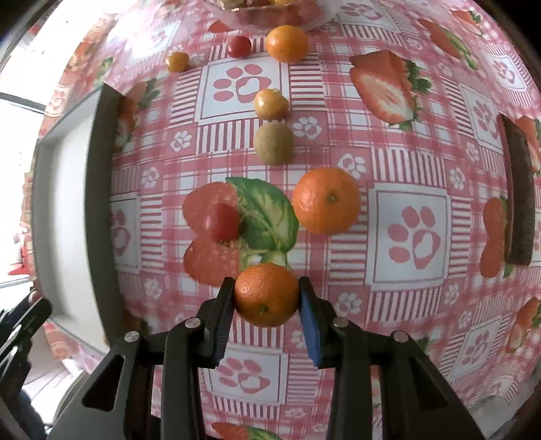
larger orange (x, y): (326,200)
depth reading for the tablecloth located at (413,162): 120 mm.
the small orange located at (266,293) camera range: 102 mm.
